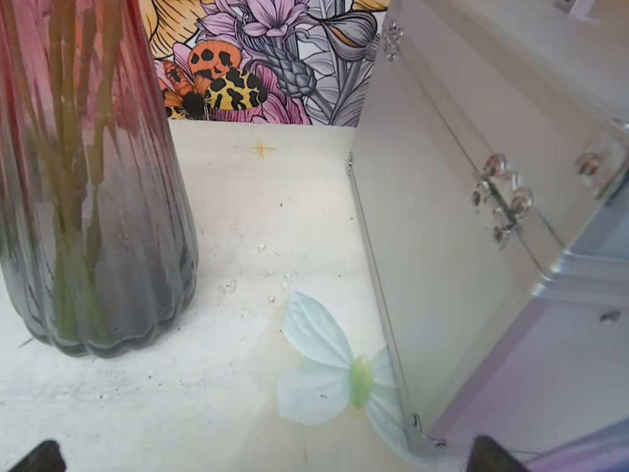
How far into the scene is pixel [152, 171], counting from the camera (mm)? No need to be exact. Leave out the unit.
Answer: 172
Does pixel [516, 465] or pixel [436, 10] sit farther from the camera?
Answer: pixel [436, 10]
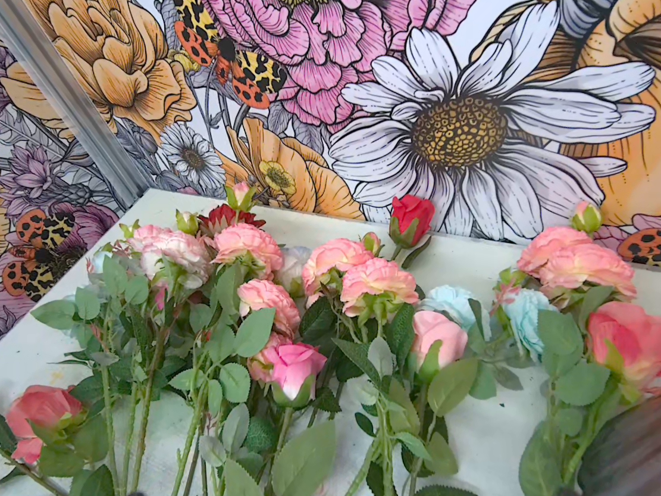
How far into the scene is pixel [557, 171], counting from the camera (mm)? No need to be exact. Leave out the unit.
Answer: 415
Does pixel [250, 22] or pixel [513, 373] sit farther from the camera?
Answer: pixel [250, 22]
